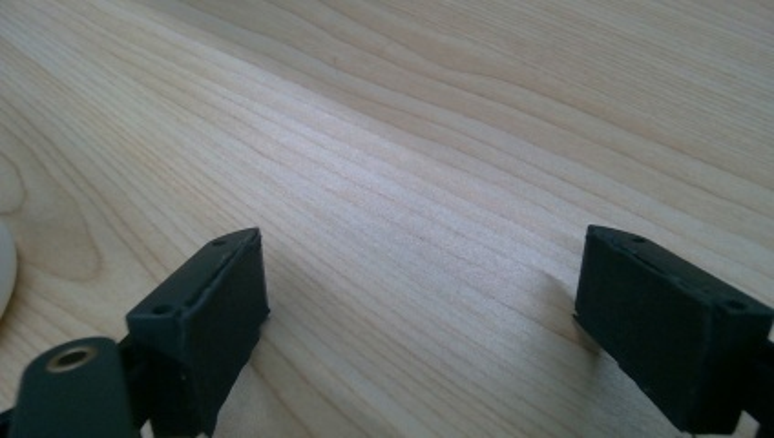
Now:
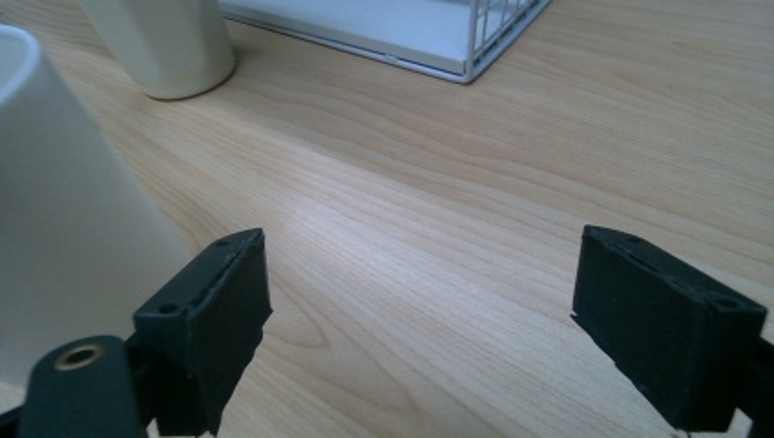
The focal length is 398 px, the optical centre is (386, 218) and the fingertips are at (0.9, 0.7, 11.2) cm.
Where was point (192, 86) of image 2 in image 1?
out of view
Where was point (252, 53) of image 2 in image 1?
out of view
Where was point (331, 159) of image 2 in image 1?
[245, 65]
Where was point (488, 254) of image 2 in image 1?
[460, 222]
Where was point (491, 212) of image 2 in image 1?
[471, 157]
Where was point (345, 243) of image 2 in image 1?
[251, 194]
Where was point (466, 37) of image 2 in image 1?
out of view
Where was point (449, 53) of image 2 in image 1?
out of view
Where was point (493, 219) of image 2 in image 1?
[473, 168]
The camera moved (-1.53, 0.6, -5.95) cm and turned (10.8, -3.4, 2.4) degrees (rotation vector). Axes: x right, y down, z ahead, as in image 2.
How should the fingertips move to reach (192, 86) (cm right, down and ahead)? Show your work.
In image 1: out of view, so can't triangulate
Depth ≈ 26.4 cm
Right of the camera = (x - centre x) × depth / focal length = (192 - 386) × 26.4 / 398 = -12.9 cm
Down from the camera = (y - centre y) × depth / focal length = (86 - 218) × 26.4 / 398 = -8.8 cm
From the fingertips = (right, down, depth) - fingertips = (-12.9, -8.8, 26.4) - (0.9, 0.7, 11.2) = (-13.8, -9.5, 15.2) cm
Between the fingers? no
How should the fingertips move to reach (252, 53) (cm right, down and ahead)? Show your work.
In image 1: out of view, so can't triangulate
Depth ≈ 30.6 cm
Right of the camera = (x - centre x) × depth / focal length = (252 - 386) × 30.6 / 398 = -10.3 cm
Down from the camera = (y - centre y) × depth / focal length = (53 - 218) × 30.6 / 398 = -12.7 cm
From the fingertips = (right, down, depth) - fingertips = (-10.3, -12.7, 30.6) - (0.9, 0.7, 11.2) = (-11.2, -13.4, 19.4) cm
Between the fingers? no
